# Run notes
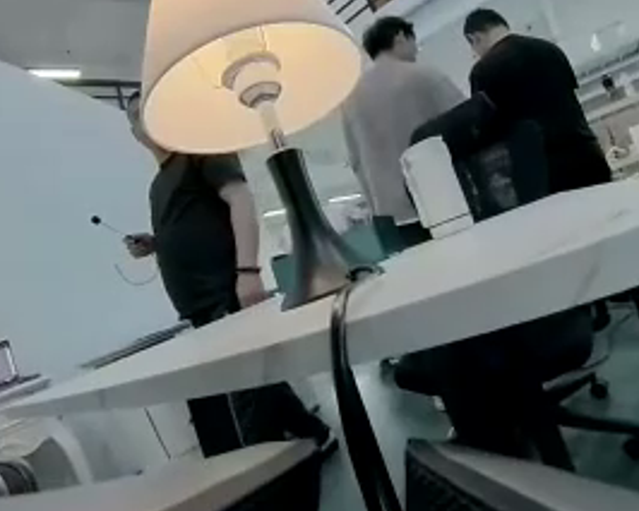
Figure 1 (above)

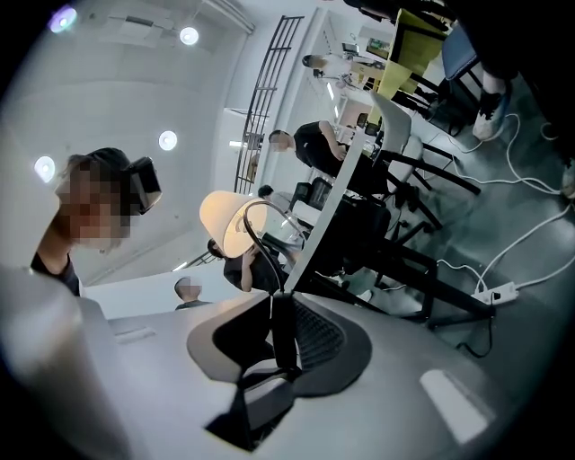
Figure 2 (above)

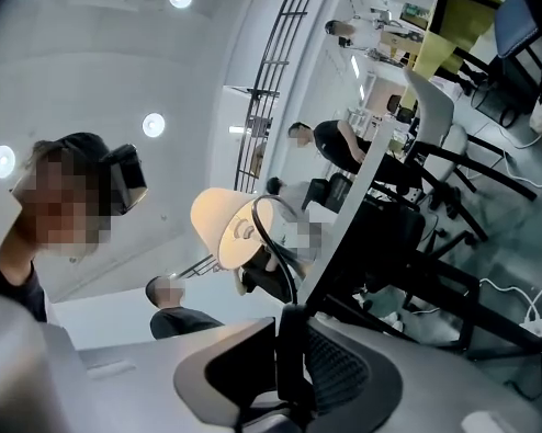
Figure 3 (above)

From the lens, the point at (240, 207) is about 0.36 m away.
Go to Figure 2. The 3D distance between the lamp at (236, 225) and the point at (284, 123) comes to 3.22 m.
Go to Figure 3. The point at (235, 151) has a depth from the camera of 5.95 m.
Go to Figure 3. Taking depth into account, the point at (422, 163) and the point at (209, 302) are 3.41 m apart.
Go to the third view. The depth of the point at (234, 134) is 5.53 m.
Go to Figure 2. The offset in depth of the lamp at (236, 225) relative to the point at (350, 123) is -4.82 m.
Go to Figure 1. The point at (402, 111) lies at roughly 1.25 m from the camera.
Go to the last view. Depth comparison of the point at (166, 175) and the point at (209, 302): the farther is the point at (166, 175).
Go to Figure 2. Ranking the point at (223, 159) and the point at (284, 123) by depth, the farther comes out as the point at (223, 159).
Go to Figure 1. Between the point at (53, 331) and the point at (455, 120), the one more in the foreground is the point at (455, 120).
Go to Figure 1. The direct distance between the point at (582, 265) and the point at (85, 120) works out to 2.61 m.
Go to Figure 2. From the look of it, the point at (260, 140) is 3.34 m from the camera.
